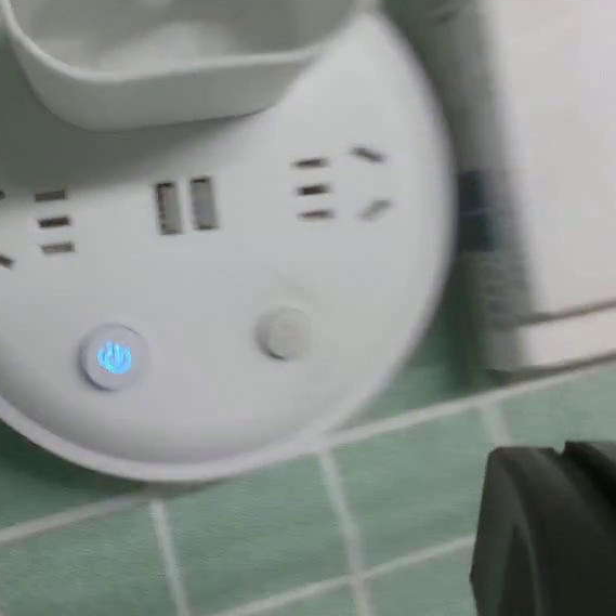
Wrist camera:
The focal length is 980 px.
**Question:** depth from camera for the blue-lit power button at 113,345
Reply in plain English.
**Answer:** Somewhere near 24.1 centimetres.

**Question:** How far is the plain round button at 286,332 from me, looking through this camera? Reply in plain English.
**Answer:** The camera is 24.6 centimetres from the plain round button at 286,332.

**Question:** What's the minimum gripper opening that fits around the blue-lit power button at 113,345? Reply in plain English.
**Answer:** 1.7 centimetres

